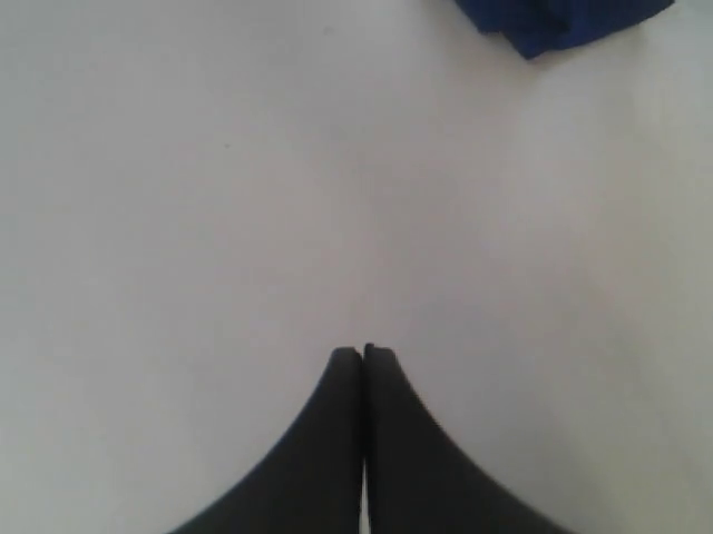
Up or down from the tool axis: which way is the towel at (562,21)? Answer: It's up.
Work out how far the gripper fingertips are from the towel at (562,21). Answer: About 20.7 centimeters from the towel at (562,21).
